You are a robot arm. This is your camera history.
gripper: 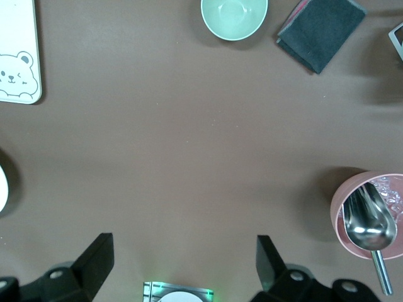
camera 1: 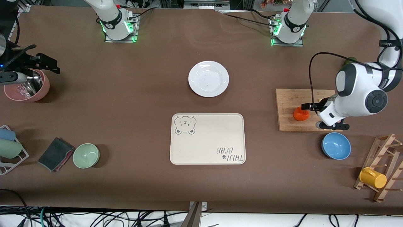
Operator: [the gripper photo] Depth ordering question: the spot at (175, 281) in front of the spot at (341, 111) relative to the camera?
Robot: no
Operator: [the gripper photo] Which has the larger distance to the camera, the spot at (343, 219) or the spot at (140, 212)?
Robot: spot at (140, 212)
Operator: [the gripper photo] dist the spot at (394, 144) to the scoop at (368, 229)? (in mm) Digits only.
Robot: 198
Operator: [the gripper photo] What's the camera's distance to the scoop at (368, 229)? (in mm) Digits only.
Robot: 513
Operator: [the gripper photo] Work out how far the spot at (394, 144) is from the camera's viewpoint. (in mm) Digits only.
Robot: 538
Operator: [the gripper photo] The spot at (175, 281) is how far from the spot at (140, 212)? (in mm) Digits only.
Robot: 224
